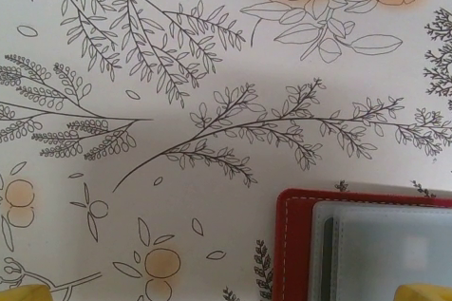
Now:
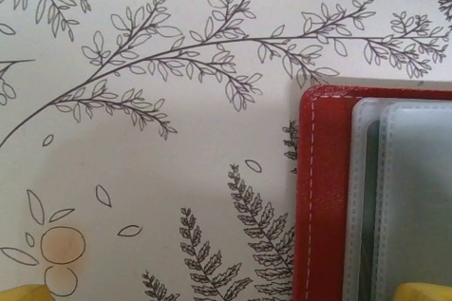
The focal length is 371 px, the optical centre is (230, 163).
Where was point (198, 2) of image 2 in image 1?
[279, 88]
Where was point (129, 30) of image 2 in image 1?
[226, 104]
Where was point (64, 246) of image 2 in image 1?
[163, 264]
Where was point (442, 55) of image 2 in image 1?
[450, 141]
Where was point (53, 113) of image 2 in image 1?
[164, 160]
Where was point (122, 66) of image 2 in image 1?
[220, 130]
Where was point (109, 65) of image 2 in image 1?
[210, 129]
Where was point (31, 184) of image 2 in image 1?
[142, 214]
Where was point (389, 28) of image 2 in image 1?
[414, 118]
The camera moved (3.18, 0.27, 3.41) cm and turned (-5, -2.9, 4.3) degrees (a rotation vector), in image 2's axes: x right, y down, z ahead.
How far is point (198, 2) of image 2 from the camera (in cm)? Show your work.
Same point in image 1: (279, 88)
Lens distortion: small
With the camera's turn undone = (279, 88) rotated by (5, 2.9, -4.3) degrees = (292, 49)
Disparity in x = 292 - 198 = 94 px
Pixels from centre = 292 - 230 = 62 px
Depth = (focal length · move right - pixels from centre · move ahead) / disparity = (371 · 3.18 - 62 · 3.41) / 94 = (1179.78 - 211.42) / 94 = 968.36 / 94 = 10.3 cm
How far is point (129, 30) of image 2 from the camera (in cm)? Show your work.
Same point in image 1: (226, 104)
Lens distortion: small
With the camera's turn undone = (226, 104) rotated by (5, 2.9, -4.3) degrees = (239, 70)
Disparity in x = 239 - 129 = 110 px
Pixels from centre = 239 - 230 = 9 px
Depth = (focal length · move right - pixels from centre · move ahead) / disparity = (371 · 3.18 - 9 · 3.41) / 110 = (1179.78 - 30.69) / 110 = 1149.09 / 110 = 10.4 cm
